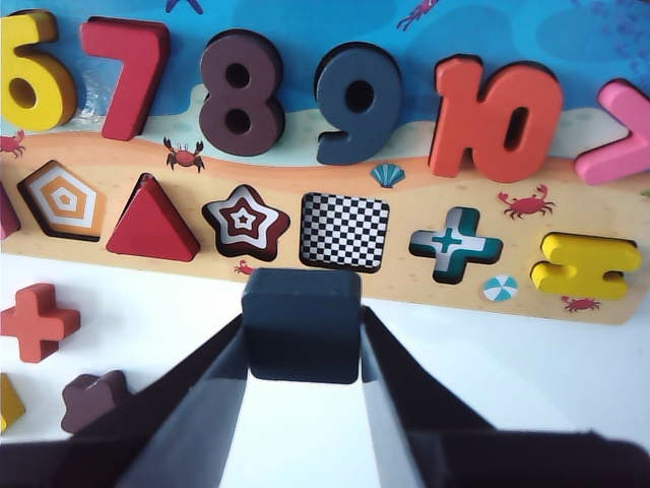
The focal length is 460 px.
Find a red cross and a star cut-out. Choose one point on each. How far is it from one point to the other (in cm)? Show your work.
Red cross: at (39, 324), depth ≈ 19.9 cm
Star cut-out: at (249, 228), depth ≈ 18.7 cm
Offset across the image ≈ 10.1 cm
Depth offset = 19.9 - 18.7 = 1.2 cm
Straight-line distance = sqrt(offset across the image^2 + depth offset^2) = sqrt(10.1^2 + 1.2^2) = 10.2 cm
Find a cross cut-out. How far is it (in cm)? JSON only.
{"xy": [454, 246], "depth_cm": 18.3}
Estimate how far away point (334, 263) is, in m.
0.188
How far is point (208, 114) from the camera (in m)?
0.153
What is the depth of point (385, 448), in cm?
8.0
